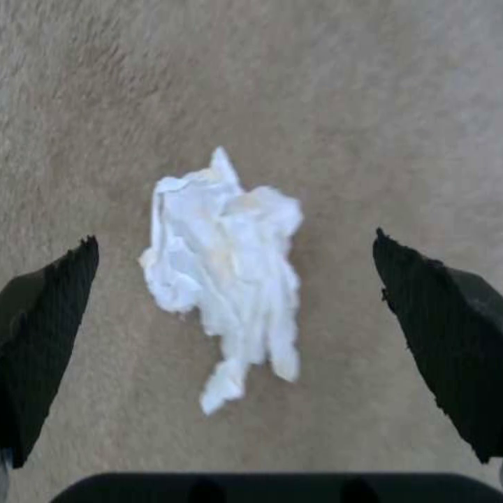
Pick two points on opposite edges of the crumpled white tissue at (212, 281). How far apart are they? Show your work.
True size ≈ 8.4 cm
Opposite edges: (157, 303), (289, 251)
Size in pixels = sqrt((289 - 157)^2 + (303 - 251)^2) = 142 px
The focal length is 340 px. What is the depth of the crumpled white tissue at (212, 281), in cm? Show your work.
Distance from the camera = focal length * true size / size in pixels = 340 * 8.4 / 142 = 20.1 cm
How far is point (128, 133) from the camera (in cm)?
21.4
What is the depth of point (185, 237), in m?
0.204
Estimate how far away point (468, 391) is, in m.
0.081
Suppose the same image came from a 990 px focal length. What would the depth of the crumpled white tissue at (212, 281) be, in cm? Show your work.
Distance from the camera = focal length * true size / size in pixels = 990 * 8.4 / 142 = 58.6 cm
